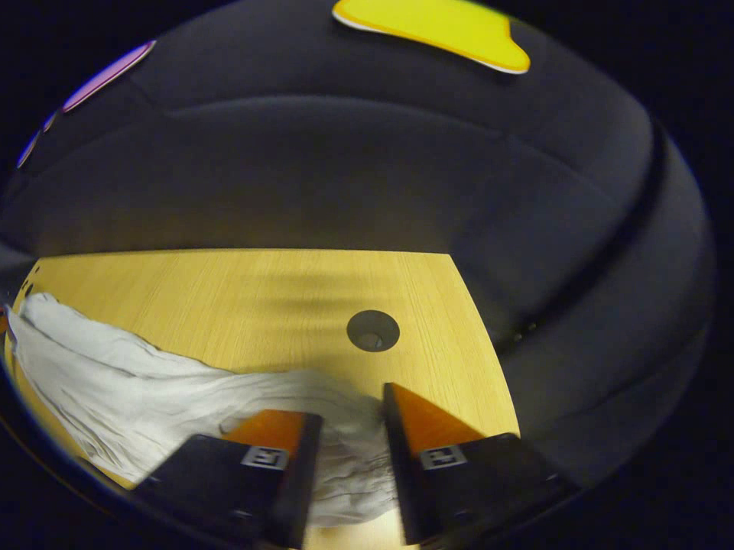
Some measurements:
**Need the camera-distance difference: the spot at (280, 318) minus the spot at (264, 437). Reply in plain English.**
The gap is 187 mm.

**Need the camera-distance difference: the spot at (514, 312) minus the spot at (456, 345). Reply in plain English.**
The gap is 130 mm.

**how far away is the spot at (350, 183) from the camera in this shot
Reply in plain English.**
Depth: 269 mm.

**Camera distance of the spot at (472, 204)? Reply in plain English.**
303 mm from the camera.

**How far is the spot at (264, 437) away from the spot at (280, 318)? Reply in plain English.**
They're about 196 mm apart.

